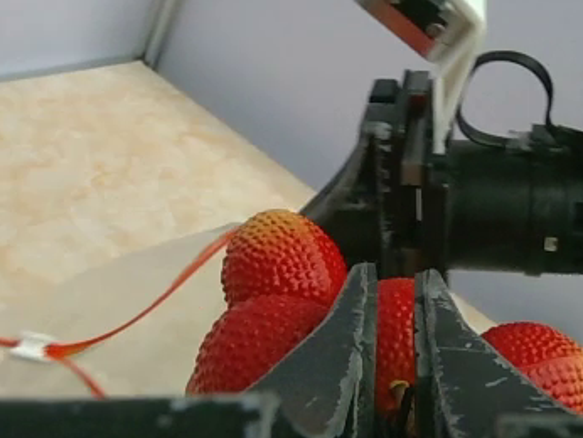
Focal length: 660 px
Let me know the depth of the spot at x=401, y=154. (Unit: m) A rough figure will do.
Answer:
Roughly 0.25 m from the viewpoint.
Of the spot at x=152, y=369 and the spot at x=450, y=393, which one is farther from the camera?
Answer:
The spot at x=152, y=369, it's more distant.
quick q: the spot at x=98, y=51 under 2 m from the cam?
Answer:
yes
